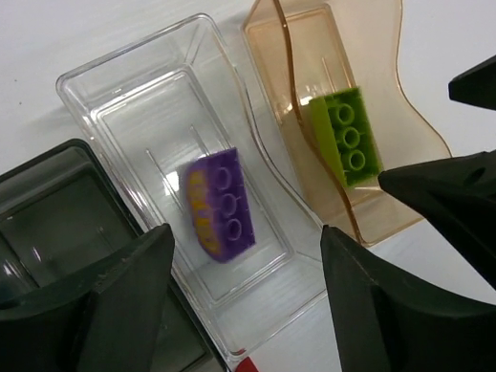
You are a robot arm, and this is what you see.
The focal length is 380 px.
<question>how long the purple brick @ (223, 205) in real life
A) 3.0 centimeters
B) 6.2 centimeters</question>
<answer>B</answer>
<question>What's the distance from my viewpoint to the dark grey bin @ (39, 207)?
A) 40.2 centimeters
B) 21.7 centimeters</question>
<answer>B</answer>
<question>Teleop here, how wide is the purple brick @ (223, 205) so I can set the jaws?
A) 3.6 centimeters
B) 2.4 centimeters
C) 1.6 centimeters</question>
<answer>A</answer>
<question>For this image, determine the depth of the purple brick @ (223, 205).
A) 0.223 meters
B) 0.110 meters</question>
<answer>A</answer>
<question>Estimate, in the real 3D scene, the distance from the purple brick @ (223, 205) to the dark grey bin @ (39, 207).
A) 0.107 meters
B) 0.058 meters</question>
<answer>A</answer>
